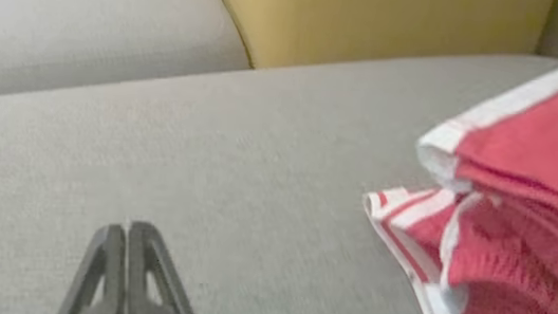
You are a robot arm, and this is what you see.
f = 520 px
Which is at a greater distance from the camera, the spot at (31, 56) or the spot at (88, 207)?
Answer:
the spot at (31, 56)
I need the actual distance from the spot at (223, 254) to the spot at (31, 56), not the on-screen one. Give it in centimetres. A rough figure will do.
Answer:
47 cm
Does the camera see the spot at (341, 231) at a greater distance than the spot at (540, 95)? Yes or no?
Answer:
yes
Need depth of the spot at (0, 51) from the camera. Give it in centimetres. A rough figure will do.
Answer:
61 cm
Who is nearer to the camera, the spot at (431, 49) or the spot at (223, 254)?
Answer:
the spot at (223, 254)
Report the point-to-point distance between the spot at (540, 95) and the spot at (0, 51). Give it in centimetres. A rough figure will do.
Answer:
59 cm
